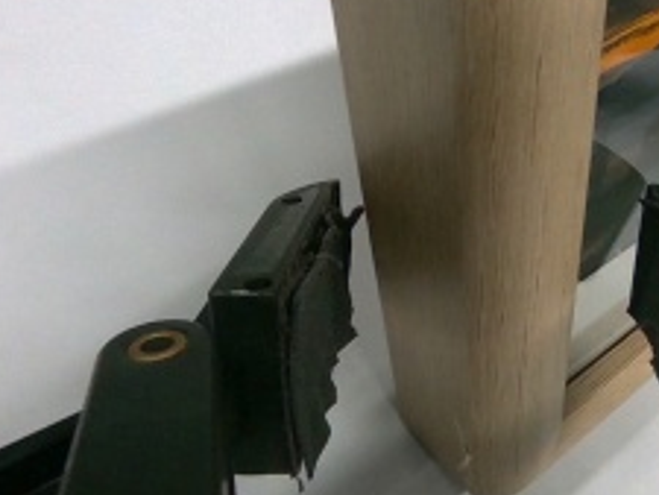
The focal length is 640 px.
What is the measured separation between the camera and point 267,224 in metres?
0.090

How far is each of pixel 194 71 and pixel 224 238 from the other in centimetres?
5.2

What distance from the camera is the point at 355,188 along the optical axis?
15.7 cm

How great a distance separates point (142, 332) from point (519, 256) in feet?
0.138

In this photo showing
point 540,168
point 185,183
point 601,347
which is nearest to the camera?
point 540,168

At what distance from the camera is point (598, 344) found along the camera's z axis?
12.2 cm

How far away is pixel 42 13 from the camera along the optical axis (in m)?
0.182

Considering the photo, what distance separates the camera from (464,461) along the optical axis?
0.361 ft

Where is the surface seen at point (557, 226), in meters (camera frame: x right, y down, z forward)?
(0.025, -0.002, 0.068)

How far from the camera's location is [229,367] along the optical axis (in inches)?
2.97

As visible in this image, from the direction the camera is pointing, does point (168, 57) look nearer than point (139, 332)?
No

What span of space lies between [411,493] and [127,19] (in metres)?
0.144

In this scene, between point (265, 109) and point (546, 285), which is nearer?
point (546, 285)

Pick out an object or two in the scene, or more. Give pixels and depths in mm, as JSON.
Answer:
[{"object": "wooden bar", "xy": [473, 83], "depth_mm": 58}]

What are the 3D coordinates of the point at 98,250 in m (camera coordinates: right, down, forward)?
(-0.049, 0.000, 0.147)

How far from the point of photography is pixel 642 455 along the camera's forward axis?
12.6 centimetres

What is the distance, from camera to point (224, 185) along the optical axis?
15.6 centimetres

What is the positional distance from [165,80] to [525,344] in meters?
0.128
